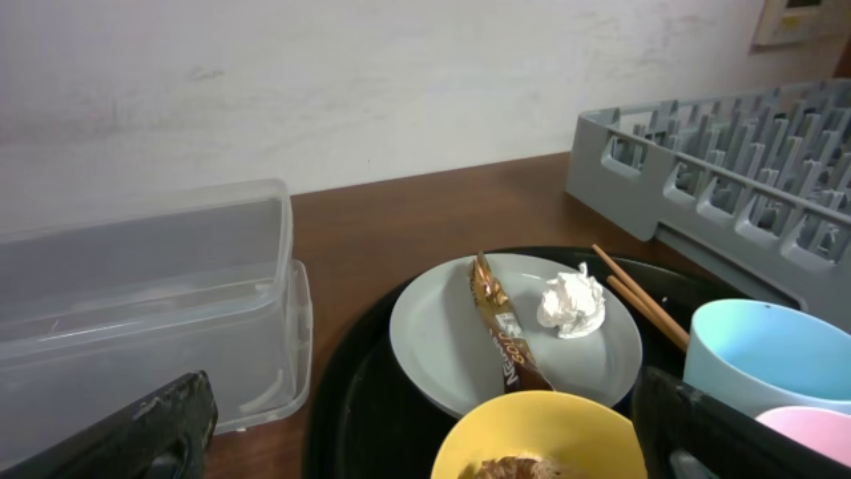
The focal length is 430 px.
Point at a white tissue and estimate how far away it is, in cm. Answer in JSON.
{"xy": [572, 310], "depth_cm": 32.7}
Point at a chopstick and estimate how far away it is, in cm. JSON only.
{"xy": [636, 297], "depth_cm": 36.4}
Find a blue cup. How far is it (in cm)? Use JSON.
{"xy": [769, 354], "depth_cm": 24.4}
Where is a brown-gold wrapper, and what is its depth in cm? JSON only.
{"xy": [524, 378], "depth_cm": 27.5}
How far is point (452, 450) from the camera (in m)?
0.224
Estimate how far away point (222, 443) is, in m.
0.274
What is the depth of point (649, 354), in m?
0.326
